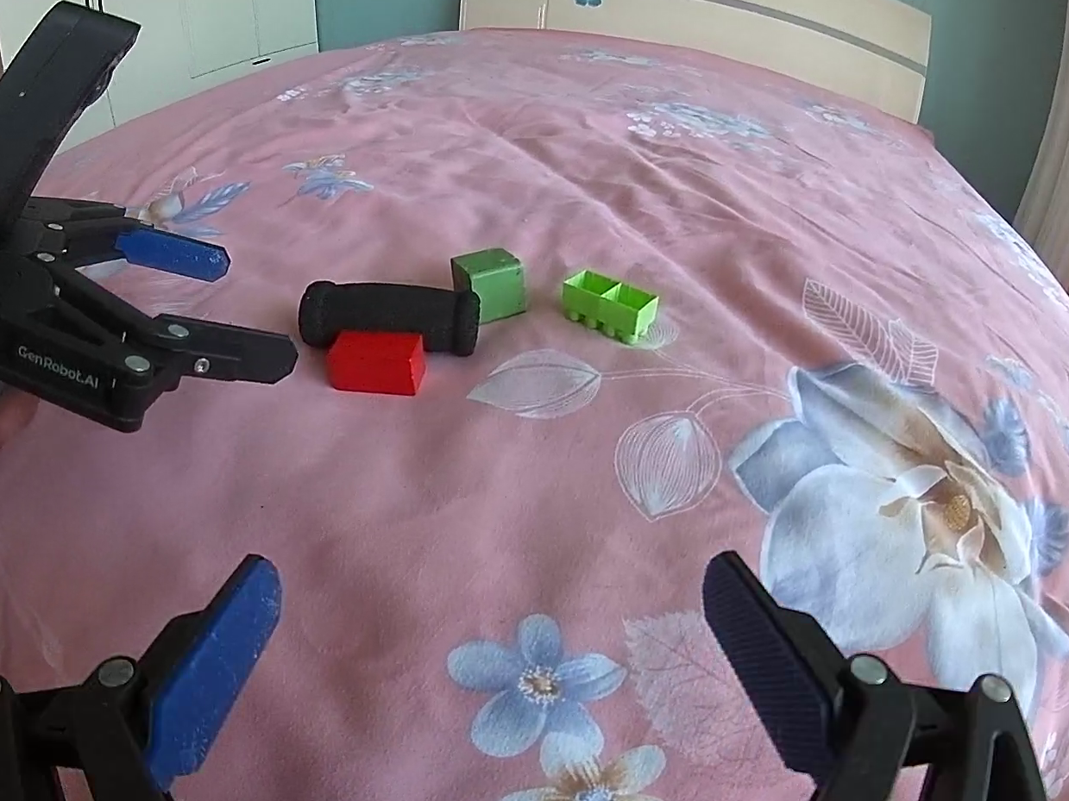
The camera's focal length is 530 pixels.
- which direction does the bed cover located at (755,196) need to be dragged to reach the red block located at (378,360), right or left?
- left
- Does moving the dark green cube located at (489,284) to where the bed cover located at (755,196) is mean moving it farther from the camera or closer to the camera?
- farther
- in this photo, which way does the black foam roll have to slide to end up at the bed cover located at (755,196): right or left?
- right
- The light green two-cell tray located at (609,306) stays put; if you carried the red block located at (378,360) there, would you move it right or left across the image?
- right
